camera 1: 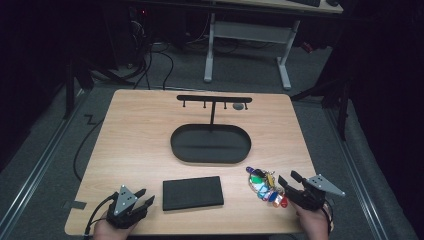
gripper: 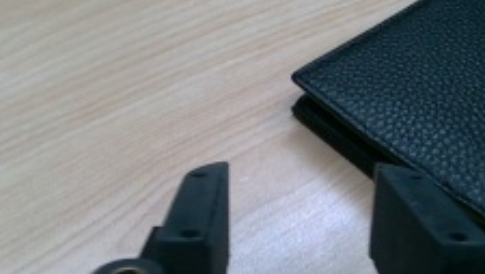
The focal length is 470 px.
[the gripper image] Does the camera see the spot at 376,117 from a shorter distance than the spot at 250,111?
yes
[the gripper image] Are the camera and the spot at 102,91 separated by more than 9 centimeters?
yes
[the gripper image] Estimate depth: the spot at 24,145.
roughly 16.6 centimeters
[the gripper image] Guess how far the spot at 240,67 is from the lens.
roughly 19.0 centimeters
